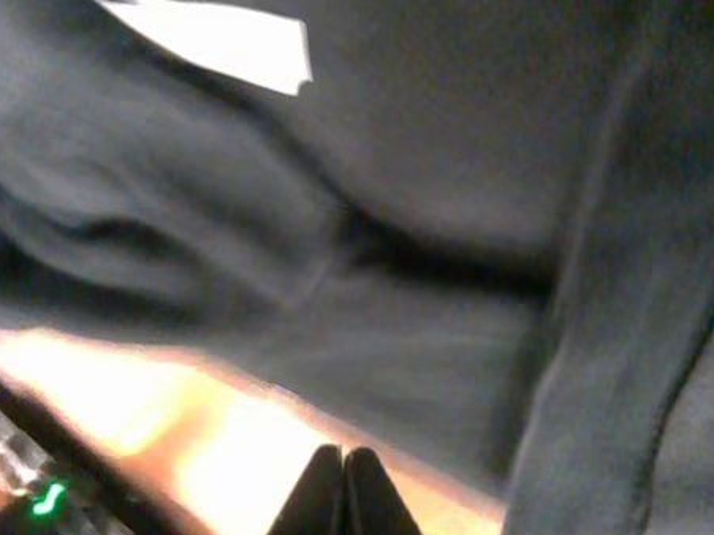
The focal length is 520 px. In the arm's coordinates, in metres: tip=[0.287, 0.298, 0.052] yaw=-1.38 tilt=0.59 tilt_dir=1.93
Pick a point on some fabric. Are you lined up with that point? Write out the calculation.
Fabric: pixel (463, 299)
Where the gripper would land: (438, 355)
Gap right in the image ≈ 0.003 m
Gap up in the image ≈ 0.016 m
Image right, in the arm's axes = (cos(yaw), sin(yaw)) = (cos(-1.38), sin(-1.38)) = (0.190, -0.982)
Image up, in the arm's axes = (-sin(yaw), cos(yaw)) = (0.982, 0.190)
Move = gap right × image right + gap up × image up = 0.003 × (0.190, -0.982) + 0.016 × (0.982, 0.190) = (0.016, 0.000) m
Target = tip + move = (0.287, 0.298) + (0.016, 0.000) = (0.303, 0.298) m
Distance to move = √(0.016² + 0.000²) = 0.016 m
Lined up (within 0.02 m)? 0.016 < 0.02, so yes
